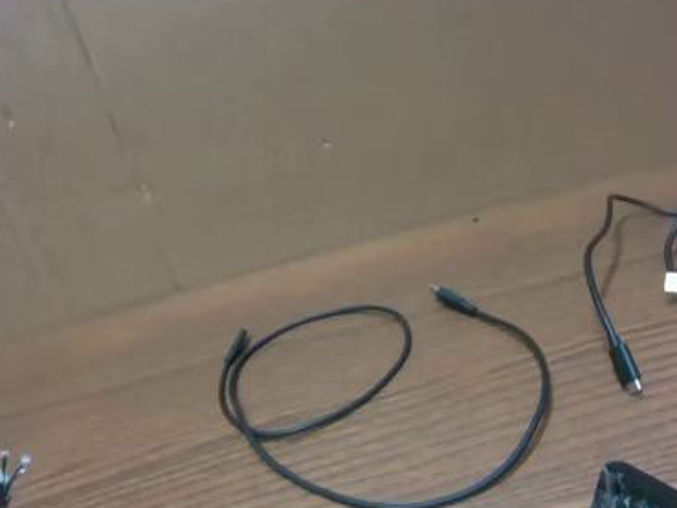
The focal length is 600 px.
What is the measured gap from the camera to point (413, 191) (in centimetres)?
61.9

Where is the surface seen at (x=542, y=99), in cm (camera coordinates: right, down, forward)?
(19.5, -14.8, 58.9)

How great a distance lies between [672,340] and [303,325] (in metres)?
0.271

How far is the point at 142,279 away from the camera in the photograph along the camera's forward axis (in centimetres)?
64.1

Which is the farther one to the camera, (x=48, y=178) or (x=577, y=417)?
(x=48, y=178)

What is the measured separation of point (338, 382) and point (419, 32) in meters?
0.334

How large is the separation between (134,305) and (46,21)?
11.65 inches

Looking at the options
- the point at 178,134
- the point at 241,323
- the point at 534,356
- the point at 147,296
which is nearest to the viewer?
the point at 534,356

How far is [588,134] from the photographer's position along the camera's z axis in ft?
1.984

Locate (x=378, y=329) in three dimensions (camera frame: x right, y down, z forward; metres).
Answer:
(0.031, 0.060, 0.475)

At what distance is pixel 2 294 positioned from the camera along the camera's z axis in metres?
0.639

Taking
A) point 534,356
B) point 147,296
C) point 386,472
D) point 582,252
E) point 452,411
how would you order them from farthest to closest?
point 147,296 → point 582,252 → point 534,356 → point 452,411 → point 386,472

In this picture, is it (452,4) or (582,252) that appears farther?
(452,4)

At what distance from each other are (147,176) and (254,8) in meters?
0.195

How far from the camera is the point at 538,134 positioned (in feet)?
1.977

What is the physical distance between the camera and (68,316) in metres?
0.653

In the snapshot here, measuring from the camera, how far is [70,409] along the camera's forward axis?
1.586 feet

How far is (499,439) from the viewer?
0.339 meters

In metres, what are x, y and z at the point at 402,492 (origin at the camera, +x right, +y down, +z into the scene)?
(0.035, 0.129, 0.321)

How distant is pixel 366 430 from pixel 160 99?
0.378 meters

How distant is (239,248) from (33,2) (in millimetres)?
300

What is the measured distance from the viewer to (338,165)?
0.605m

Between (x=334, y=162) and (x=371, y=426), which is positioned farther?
(x=334, y=162)
